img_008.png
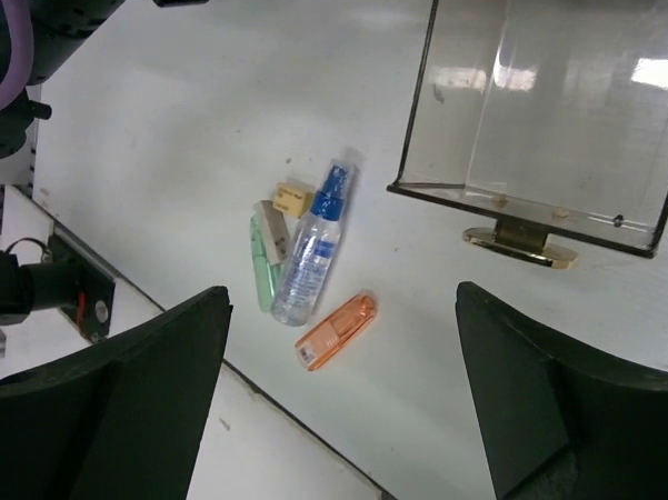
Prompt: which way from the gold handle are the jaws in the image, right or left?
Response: left

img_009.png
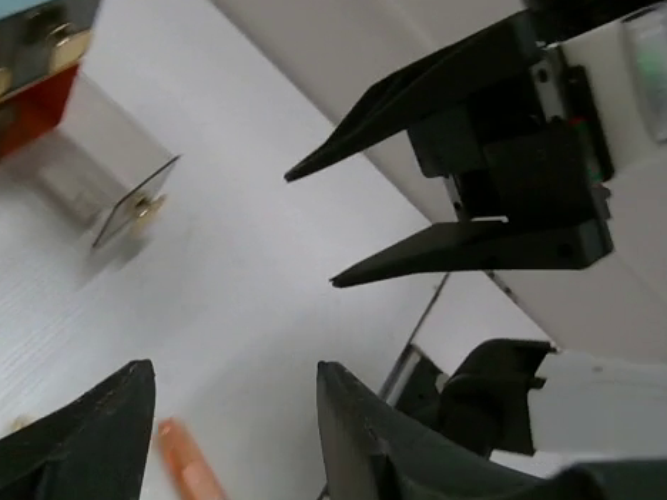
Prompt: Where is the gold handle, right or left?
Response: left

